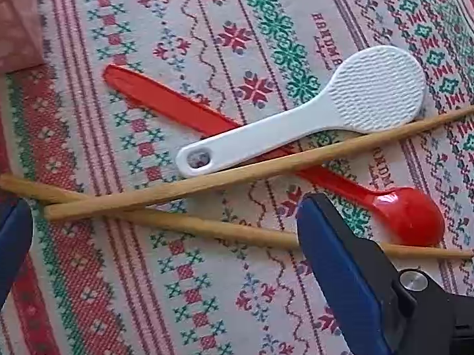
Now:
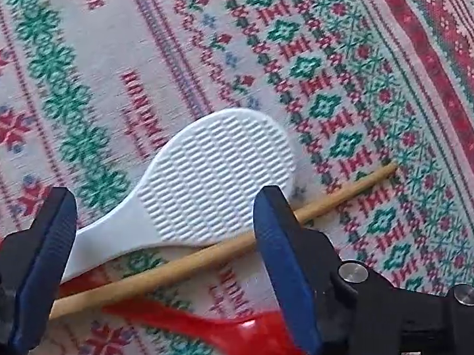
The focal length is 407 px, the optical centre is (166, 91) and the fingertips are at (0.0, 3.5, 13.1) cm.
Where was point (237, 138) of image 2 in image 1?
[388, 64]
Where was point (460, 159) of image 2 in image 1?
out of view
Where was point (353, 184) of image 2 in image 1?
[454, 112]
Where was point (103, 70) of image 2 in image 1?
[299, 8]
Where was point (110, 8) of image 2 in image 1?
out of view
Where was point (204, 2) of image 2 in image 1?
out of view
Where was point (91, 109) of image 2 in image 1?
[293, 32]
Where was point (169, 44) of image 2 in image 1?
[340, 0]
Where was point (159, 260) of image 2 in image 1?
[337, 139]
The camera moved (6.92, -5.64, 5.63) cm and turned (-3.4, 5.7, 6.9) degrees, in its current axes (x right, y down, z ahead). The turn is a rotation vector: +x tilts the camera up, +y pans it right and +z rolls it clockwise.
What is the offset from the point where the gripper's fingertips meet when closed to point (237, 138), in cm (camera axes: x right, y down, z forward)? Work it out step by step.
Match in image 1: (388, 64)
Lens distortion: too large to triangulate
Estimated depth: about 14.8 cm
Right of the camera = (x - centre x) * depth / focal length = (237 - 166) * 14.8 / 407 = 2.6 cm
Down from the camera = (y - centre y) * depth / focal length = (138 - 91) * 14.8 / 407 = 1.7 cm
From the fingertips = (right, down, depth) - fingertips = (2.6, 1.7, 14.8) - (0.0, 3.5, 13.1) = (2.6, -1.8, 1.7) cm
If I closed now, would that point be between the fingertips? no
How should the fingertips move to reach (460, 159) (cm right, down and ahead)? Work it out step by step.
Match in image 1: out of view, so can't triangulate
Estimated depth: about 15.8 cm
Right of the camera: about 14.3 cm
Down from the camera: about 3.3 cm
From the fingertips = (right, down, depth) - fingertips = (14.3, 3.3, 15.8) - (0.0, 3.5, 13.1) = (14.3, -0.2, 2.7) cm
If I closed now, would that point be between the fingertips? no
